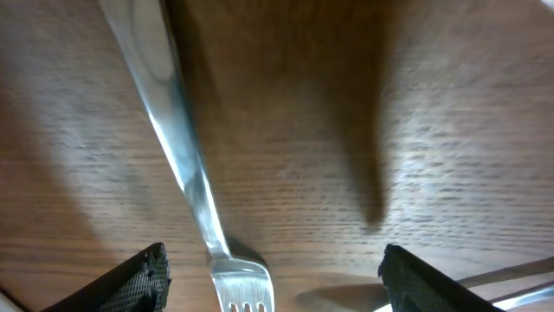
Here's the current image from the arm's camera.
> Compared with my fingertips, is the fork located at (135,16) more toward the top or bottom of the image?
top
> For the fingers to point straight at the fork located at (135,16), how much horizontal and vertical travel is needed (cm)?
left: 3 cm, up: 7 cm
